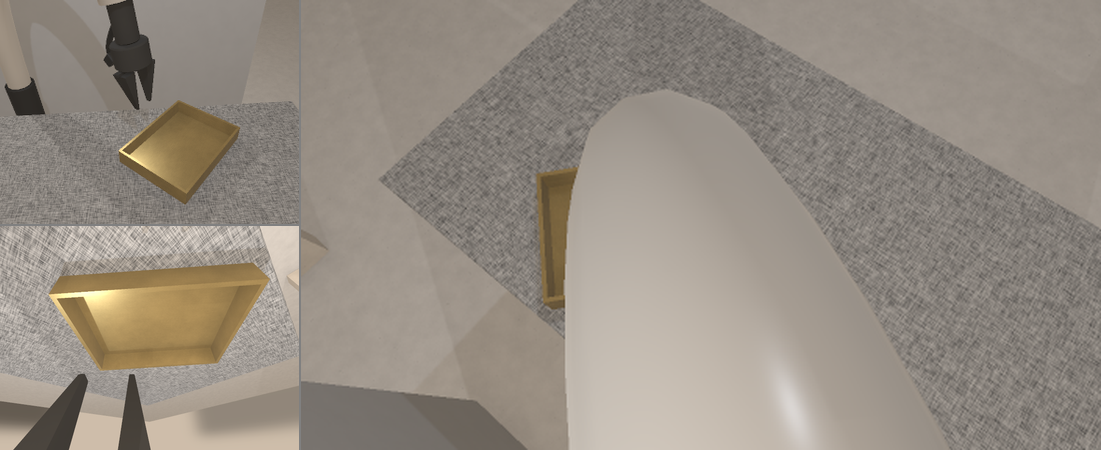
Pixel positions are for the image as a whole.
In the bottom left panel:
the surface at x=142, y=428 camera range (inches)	3.1
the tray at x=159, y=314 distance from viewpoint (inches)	9.4
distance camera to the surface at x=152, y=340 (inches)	11.6
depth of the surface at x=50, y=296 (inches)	6.5
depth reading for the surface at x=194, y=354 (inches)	12.3
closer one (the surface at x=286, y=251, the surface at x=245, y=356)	surface at x=245, y=356
